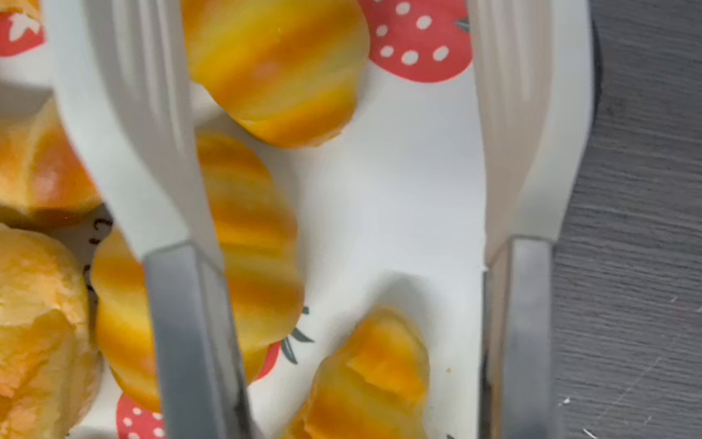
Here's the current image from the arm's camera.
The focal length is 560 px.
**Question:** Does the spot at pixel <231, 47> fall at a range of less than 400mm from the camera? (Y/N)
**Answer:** Y

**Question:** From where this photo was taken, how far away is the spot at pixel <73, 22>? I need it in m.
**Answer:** 0.066m

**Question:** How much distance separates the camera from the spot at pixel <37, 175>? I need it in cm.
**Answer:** 19.0cm

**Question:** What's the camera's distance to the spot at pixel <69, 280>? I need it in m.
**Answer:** 0.184m

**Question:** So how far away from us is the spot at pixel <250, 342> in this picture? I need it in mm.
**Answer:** 182mm

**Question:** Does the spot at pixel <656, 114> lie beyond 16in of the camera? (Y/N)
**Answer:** N

